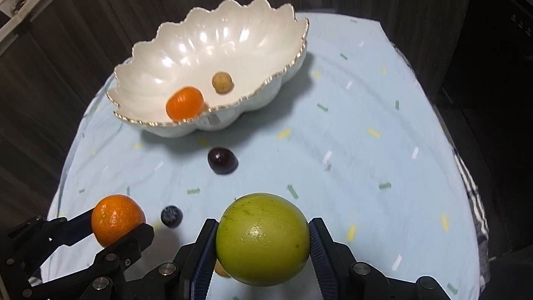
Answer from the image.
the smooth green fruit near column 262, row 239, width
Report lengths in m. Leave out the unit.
0.043

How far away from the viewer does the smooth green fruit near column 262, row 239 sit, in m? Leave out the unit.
0.095

